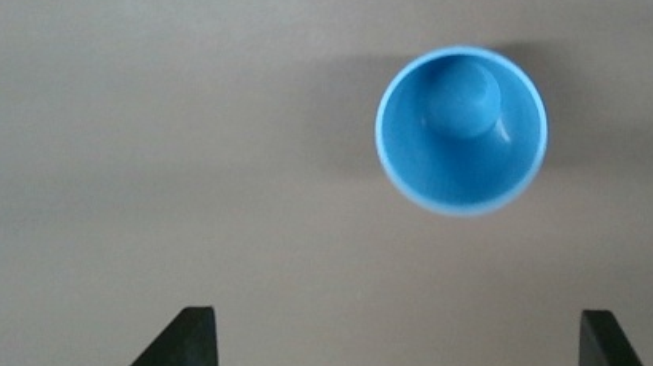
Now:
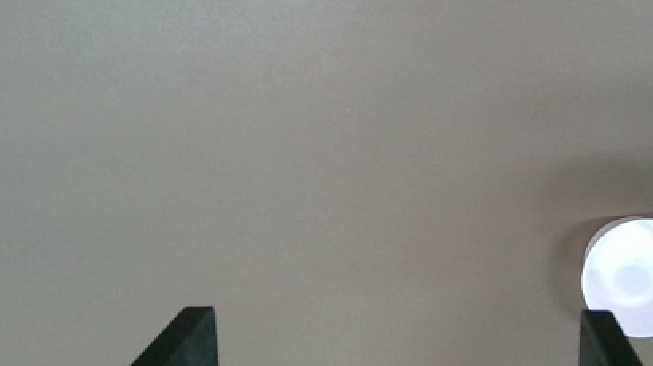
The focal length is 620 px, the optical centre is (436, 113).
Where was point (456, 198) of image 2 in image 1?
out of view
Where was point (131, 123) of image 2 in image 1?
[57, 300]
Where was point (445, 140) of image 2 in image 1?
[498, 341]
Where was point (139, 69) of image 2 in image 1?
[67, 228]
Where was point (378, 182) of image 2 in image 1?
out of view
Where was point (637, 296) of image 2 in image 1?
out of view
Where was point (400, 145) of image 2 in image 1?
[435, 345]
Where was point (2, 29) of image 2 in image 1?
out of view
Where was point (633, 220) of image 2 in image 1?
out of view
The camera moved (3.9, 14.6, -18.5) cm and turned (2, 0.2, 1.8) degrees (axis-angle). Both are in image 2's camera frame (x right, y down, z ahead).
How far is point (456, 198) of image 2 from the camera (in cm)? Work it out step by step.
Same point in image 1: out of view, so can't triangulate
Depth by eye ~ 61.9 cm
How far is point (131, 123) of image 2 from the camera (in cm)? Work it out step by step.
Same point in image 1: (57, 300)
Lens distortion: small
With the camera's turn undone = (57, 300) rotated by (-2, -0.2, -1.8) degrees = (56, 336)
Disparity in y = 336 - 123 = 213 px
Pixels from centre = 336 - 113 = 223 px
Depth = (focal length * move down - pixels from centre * move ahead) / disparity = (620 * 14.6 - 223 * (-18.5)) / 213 = (9052 - (-4125.5)) / 213 = 13177.5 / 213 = 61.9 cm
